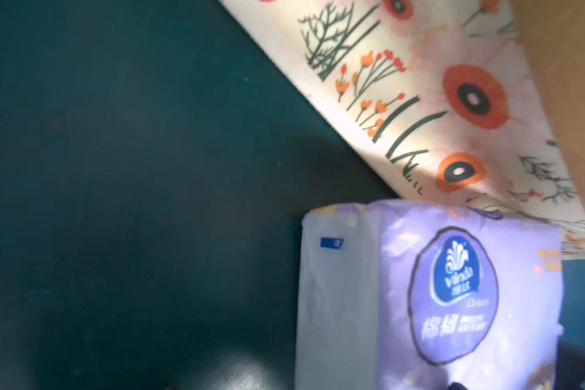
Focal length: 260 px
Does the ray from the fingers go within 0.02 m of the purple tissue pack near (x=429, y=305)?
No
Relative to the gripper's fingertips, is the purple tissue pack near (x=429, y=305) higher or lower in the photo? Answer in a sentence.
In the photo, the purple tissue pack near (x=429, y=305) appears higher than the gripper's fingertips.
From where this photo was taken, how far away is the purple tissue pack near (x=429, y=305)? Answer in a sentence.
The depth is 0.087 m.
